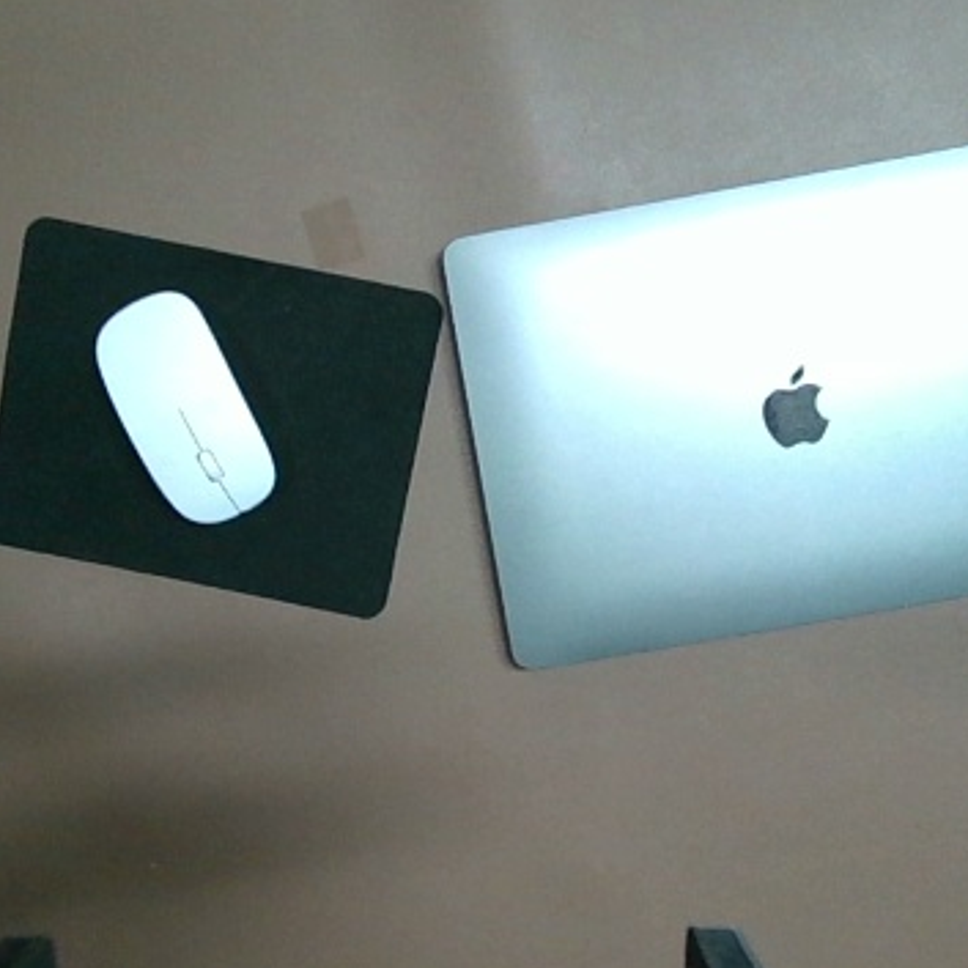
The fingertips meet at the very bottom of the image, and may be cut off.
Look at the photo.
(1) What is the distance that the fingertips are from the laptop?
A: 41.2 centimeters B: 21.1 centimeters
Solution: A
